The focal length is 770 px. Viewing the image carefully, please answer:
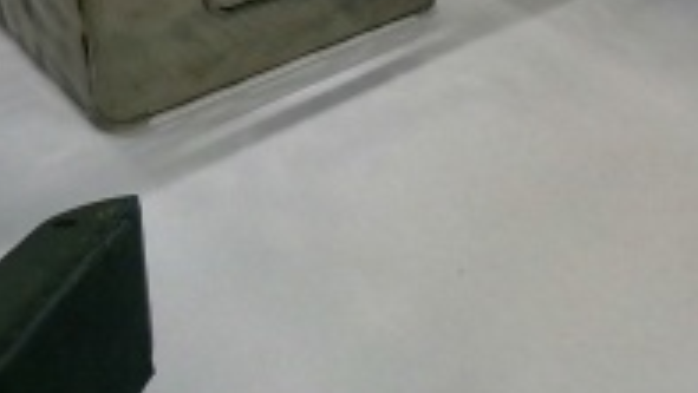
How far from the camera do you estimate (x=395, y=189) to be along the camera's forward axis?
232mm

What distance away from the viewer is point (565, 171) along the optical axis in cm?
24.8

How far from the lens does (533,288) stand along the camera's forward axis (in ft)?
0.688

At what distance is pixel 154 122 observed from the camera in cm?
23.9

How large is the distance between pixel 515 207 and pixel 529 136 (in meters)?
0.038

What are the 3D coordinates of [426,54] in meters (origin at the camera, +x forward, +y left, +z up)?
(0.287, -0.029, 0.053)

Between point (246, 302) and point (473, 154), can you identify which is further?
point (473, 154)

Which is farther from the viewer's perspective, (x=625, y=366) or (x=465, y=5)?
(x=465, y=5)

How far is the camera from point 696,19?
1.103ft

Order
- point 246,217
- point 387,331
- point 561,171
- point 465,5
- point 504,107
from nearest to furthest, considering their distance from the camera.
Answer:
point 387,331 < point 246,217 < point 561,171 < point 504,107 < point 465,5

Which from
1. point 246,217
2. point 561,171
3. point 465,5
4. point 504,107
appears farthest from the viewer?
point 465,5

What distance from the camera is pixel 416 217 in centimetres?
22.4

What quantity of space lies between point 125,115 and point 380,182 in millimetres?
78

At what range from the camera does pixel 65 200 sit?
0.212 metres

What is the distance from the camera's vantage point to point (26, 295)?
0.240ft

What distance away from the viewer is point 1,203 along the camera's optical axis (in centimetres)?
20.8

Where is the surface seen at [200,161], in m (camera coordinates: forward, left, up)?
(0.229, 0.044, 0.011)

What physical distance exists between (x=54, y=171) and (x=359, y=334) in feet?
0.324

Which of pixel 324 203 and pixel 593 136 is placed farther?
pixel 593 136

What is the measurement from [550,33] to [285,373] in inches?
7.67

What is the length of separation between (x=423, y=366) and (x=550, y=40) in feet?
0.560

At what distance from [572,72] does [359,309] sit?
14.7 centimetres

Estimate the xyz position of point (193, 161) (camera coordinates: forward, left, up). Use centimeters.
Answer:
(22.9, 4.6, 1.1)
